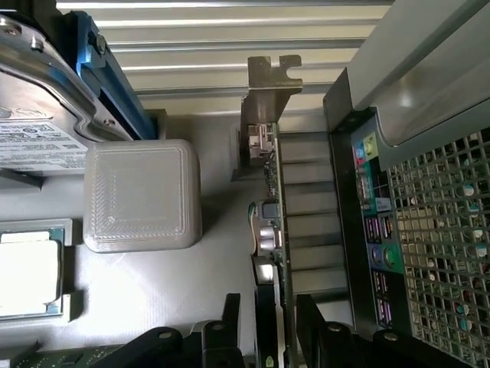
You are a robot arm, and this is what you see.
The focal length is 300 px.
the plain gray block @ [137, 195] width, estimated: 2.8 cm
the plain gray block @ [137, 195] vs the white label @ [37, 137] closest: The plain gray block
the card @ [269, 230] z distance from camera: 14.4 cm
the plain gray block @ [137, 195] → the white label @ [37, 137] length: 9.1 cm
